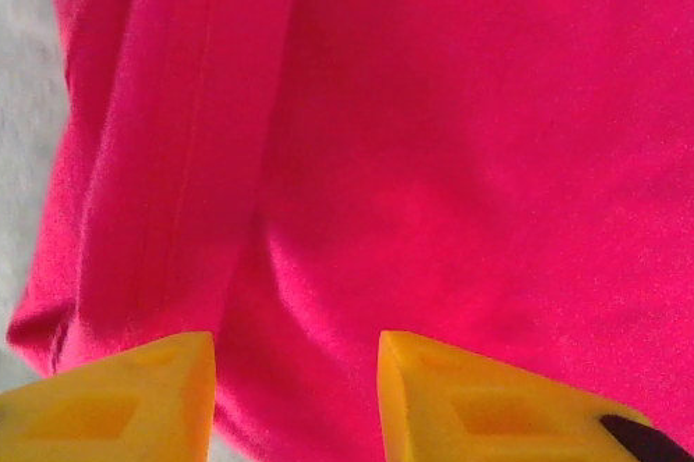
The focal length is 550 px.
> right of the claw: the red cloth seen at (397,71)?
Yes
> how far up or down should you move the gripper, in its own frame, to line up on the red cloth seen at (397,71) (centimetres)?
3.6 centimetres up
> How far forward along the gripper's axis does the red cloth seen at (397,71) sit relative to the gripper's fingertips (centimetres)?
Around 4.9 centimetres
